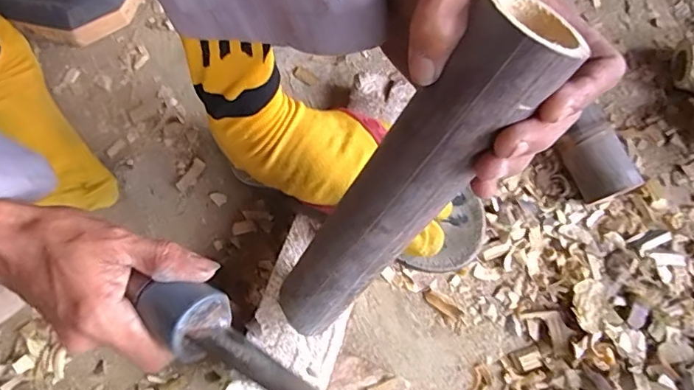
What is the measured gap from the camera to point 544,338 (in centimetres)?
45.4

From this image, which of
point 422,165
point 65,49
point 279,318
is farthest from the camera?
point 65,49

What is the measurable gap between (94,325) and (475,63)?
22.8cm

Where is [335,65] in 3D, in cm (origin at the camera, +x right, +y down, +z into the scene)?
(-1.1, -12.9, 52.1)

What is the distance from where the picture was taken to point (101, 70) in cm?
50.3

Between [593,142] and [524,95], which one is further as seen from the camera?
[593,142]

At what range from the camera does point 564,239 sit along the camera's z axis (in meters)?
0.477

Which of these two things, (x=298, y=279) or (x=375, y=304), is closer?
(x=298, y=279)

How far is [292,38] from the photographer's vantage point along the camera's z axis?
259 millimetres

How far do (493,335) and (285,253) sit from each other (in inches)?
7.75

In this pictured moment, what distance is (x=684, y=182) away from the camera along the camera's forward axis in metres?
0.502

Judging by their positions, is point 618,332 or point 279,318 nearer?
point 279,318

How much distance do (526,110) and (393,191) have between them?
2.92 inches

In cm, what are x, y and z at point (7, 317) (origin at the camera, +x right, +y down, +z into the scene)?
(-27.9, 10.1, 42.6)

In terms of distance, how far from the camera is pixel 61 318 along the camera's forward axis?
0.276m

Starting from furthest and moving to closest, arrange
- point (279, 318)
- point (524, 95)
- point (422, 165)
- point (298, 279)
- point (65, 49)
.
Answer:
point (65, 49) > point (279, 318) > point (298, 279) > point (422, 165) > point (524, 95)

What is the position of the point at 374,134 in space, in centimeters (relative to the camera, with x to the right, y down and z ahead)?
(2.1, -4.7, 40.3)

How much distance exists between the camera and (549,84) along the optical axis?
206 millimetres

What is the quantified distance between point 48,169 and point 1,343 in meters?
0.195

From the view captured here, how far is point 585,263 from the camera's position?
1.541ft

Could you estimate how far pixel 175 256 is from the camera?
0.961ft

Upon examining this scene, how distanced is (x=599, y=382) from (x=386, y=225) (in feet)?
0.898

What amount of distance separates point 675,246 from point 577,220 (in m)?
0.087
